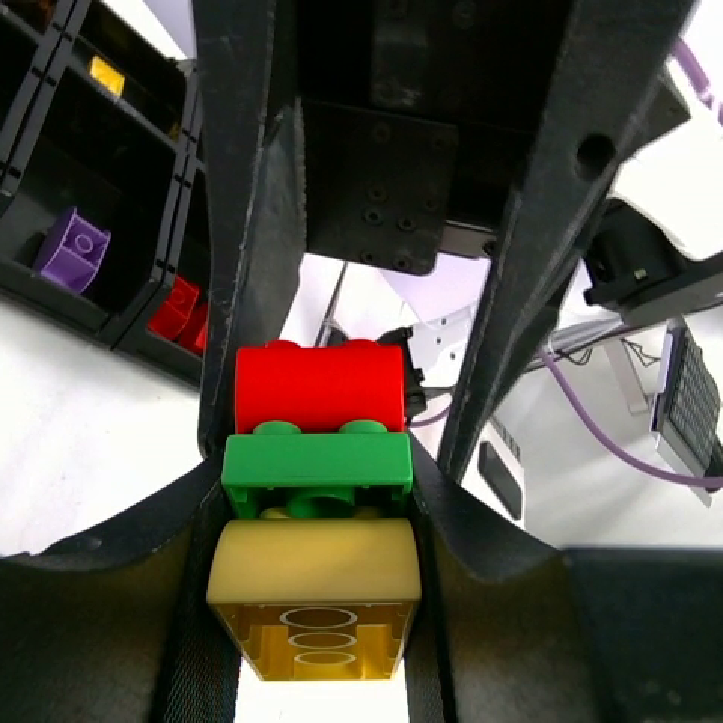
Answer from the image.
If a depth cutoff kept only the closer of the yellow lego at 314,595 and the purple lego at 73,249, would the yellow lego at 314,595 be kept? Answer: yes
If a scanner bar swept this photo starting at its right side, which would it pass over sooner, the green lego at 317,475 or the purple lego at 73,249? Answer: the green lego
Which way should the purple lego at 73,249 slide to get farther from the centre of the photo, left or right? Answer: left
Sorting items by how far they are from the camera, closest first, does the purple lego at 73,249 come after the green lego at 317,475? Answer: yes
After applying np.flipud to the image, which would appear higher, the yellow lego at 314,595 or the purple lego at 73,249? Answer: the yellow lego
